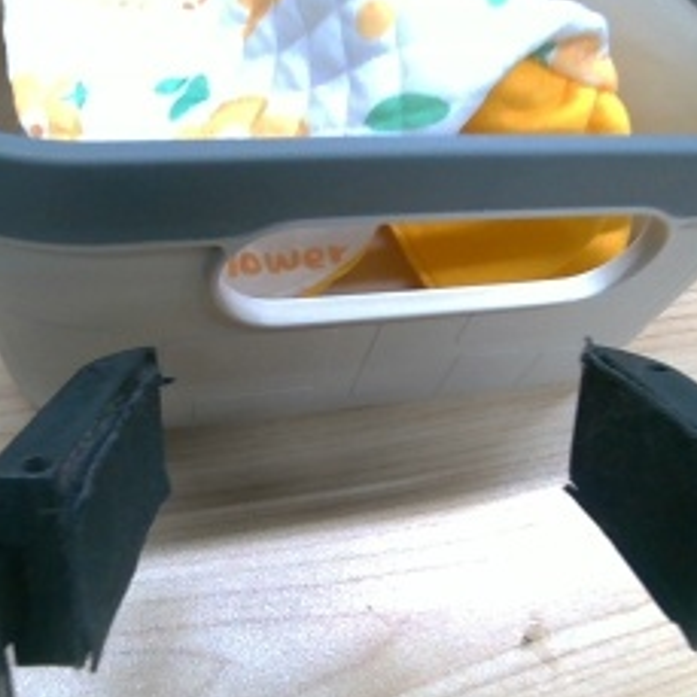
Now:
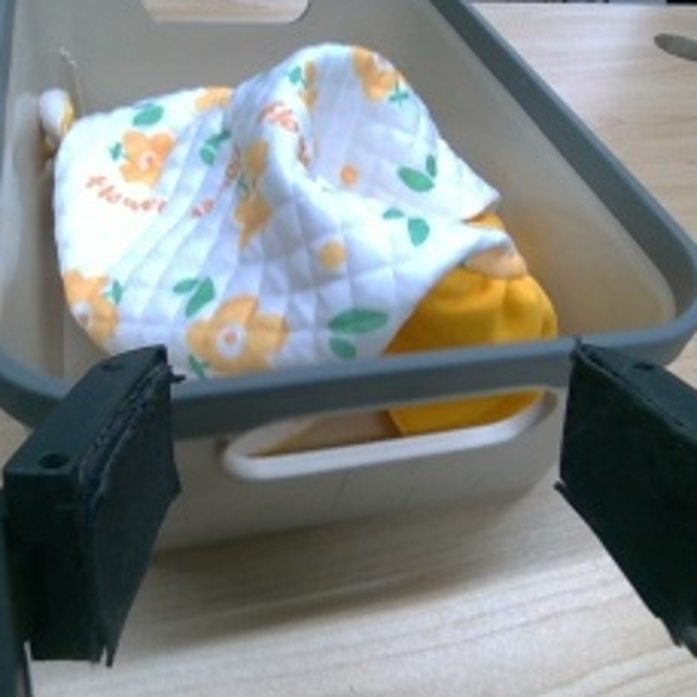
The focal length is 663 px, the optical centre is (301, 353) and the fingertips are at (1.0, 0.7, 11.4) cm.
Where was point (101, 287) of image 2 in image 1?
[61, 90]
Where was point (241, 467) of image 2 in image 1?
[240, 306]
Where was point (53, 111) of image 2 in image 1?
out of view
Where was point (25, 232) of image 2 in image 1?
out of view
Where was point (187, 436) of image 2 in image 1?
[163, 232]
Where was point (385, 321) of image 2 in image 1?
[444, 112]
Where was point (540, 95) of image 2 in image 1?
out of view
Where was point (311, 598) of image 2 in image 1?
[320, 498]
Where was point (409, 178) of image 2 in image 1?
out of view
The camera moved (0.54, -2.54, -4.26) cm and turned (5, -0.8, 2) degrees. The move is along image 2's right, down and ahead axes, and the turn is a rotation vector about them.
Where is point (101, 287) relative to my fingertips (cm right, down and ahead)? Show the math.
In image 1: (61, 90)
Lens distortion: small
Corrected for the turn = (61, 90) rotated by (-5, 0.8, -2) degrees = (71, 164)
Shift in y = 164 - 287 = -123 px
Pixels from centre = 164 - 353 = -189 px
Depth = (focal length × move down - pixels from centre × move ahead) / shift = (663 × (-2.54) - (-189) × (-4.26)) / (-123) = (-1684.02 - 805.14) / (-123) = -2489.16 / (-123) = 20.2 cm
Right of the camera = (x - centre x) × depth / focal length = (101 - 301) × 20.2 / 663 = -6.1 cm
Down from the camera = (y - centre y) × depth / focal length = (287 - 353) × 20.2 / 663 = -2.0 cm
From the fingertips = (right, down, depth) - fingertips = (-6.1, -2.0, 20.2) - (1.0, 0.7, 11.4) = (-7.1, -2.7, 8.8) cm
Between the fingers? no
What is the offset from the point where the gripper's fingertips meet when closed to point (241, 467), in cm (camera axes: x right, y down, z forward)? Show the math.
In image 1: (240, 306)
Lens distortion: small
Corrected for the turn = (240, 306) rotated by (-5, 0.8, -2) degrees = (249, 366)
Shift in y = 366 - 467 = -101 px
Pixels from centre = 366 - 353 = 13 px
Depth = (focal length × move down - pixels from centre × move ahead) / shift = (663 × (-2.54) - 13 × (-4.26)) / (-101) = (-1684.02 - (-55.38)) / (-101) = -1628.64 / (-101) = 16.1 cm
Right of the camera = (x - centre x) × depth / focal length = (241 - 301) × 16.1 / 663 = -1.5 cm
Down from the camera = (y - centre y) × depth / focal length = (467 - 353) × 16.1 / 663 = 2.8 cm
From the fingertips = (right, down, depth) - fingertips = (-1.5, 2.8, 16.1) - (1.0, 0.7, 11.4) = (-2.5, 2.1, 4.7) cm
Between the fingers? no
